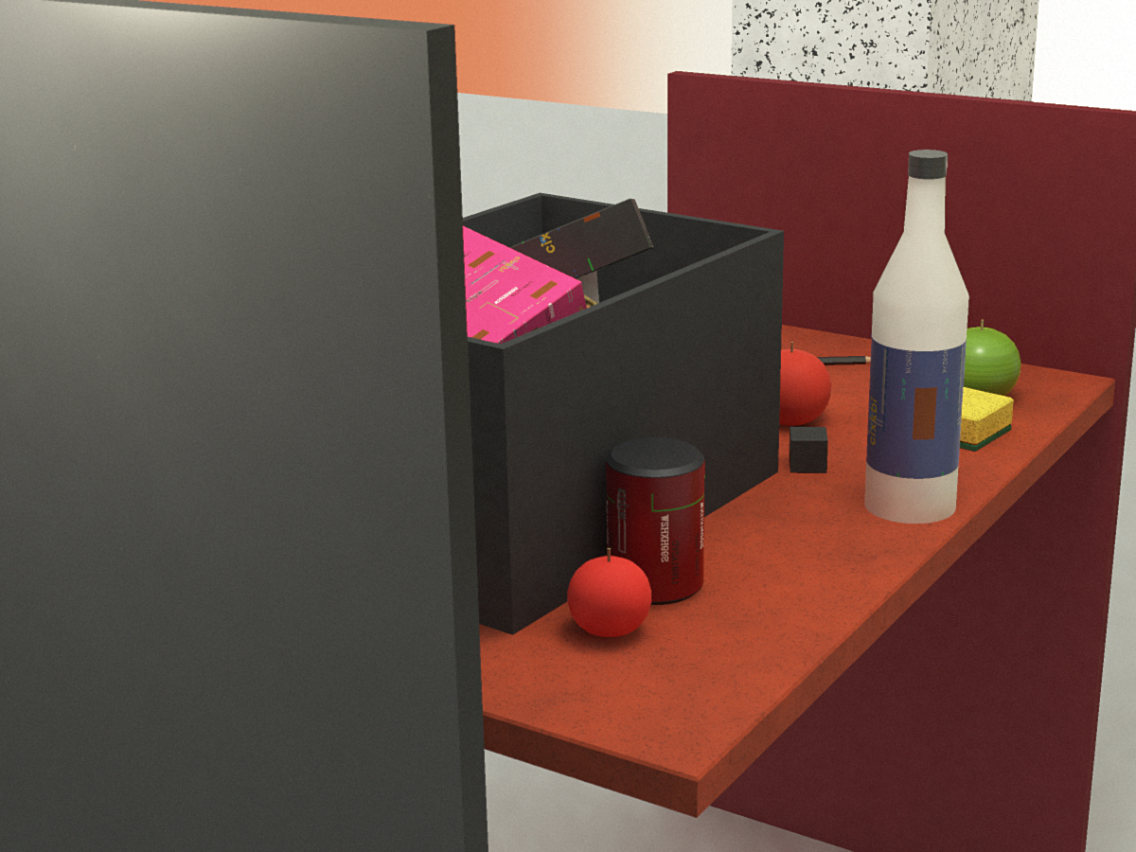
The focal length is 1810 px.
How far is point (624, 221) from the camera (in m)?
1.470
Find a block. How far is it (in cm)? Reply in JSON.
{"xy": [807, 450], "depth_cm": 159.4}
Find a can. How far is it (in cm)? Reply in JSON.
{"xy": [658, 513], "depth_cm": 133.3}
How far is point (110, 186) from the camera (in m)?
0.882
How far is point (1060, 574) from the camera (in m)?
1.920
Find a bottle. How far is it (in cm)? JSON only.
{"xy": [917, 362], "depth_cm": 144.7}
